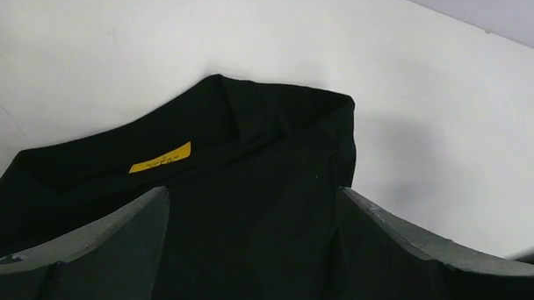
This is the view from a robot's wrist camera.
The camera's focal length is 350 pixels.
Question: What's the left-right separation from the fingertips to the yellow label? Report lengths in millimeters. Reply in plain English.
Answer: It comes to 69mm left.

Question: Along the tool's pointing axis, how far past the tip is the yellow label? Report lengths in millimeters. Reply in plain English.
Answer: Something like 78mm.

